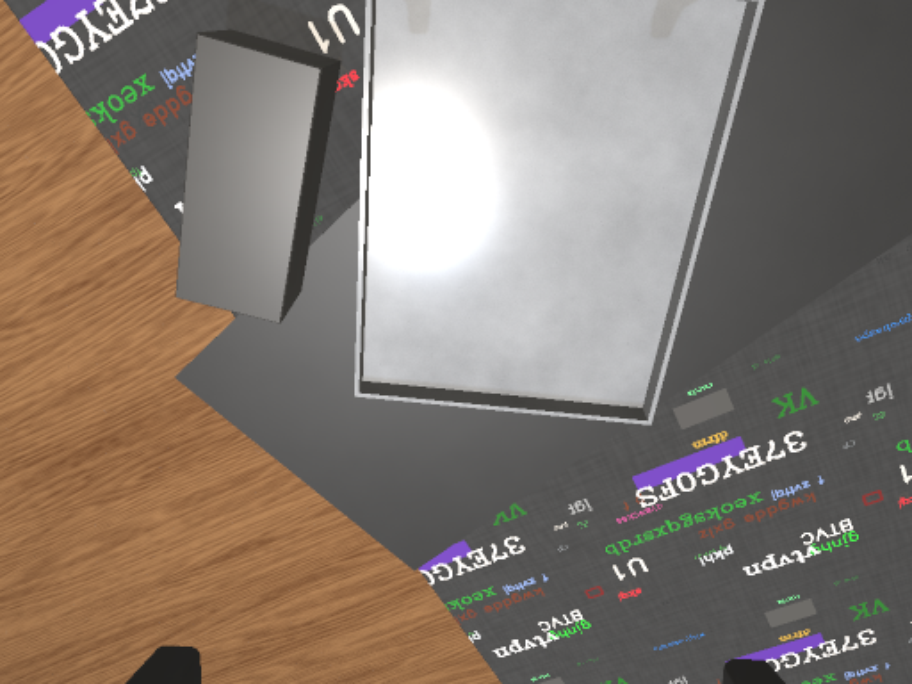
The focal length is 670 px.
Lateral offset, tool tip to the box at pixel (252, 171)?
left 11.1 centimetres

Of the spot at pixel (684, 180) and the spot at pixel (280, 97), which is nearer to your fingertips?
the spot at pixel (280, 97)

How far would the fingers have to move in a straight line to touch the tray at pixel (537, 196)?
about 31.6 centimetres

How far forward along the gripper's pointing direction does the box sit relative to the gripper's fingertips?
about 24.1 centimetres

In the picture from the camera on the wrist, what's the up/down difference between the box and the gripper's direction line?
up 11.8 centimetres

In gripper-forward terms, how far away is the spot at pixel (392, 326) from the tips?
about 32.2 centimetres

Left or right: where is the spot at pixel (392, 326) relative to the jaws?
left

